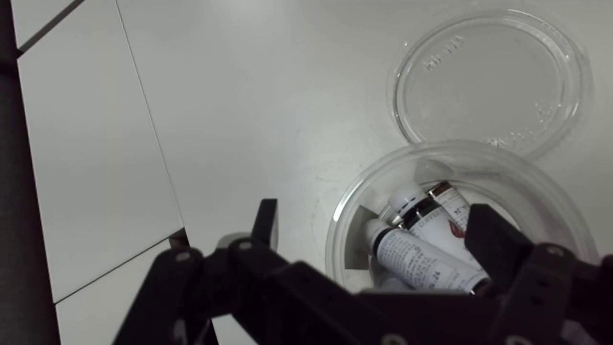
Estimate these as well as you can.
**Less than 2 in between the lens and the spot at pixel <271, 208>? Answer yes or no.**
No

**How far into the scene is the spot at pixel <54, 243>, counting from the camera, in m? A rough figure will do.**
0.38 m

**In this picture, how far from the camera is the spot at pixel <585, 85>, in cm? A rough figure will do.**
22 cm

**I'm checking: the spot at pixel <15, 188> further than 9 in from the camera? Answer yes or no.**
Yes

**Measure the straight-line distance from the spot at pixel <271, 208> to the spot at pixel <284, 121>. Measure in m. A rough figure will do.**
0.17 m

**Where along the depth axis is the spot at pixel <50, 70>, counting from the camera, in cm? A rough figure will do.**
44 cm

